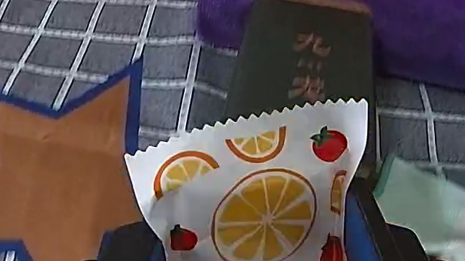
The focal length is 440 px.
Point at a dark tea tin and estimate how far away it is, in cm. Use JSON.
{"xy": [306, 60], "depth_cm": 23.9}
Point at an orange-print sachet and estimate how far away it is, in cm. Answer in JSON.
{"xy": [256, 218], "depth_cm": 10.3}
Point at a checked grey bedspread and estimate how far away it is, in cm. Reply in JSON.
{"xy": [40, 39], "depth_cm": 30.8}
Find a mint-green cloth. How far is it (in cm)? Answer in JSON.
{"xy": [414, 189], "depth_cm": 25.0}
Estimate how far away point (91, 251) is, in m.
0.215
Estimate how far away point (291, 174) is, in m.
0.106
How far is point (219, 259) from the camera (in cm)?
10.2
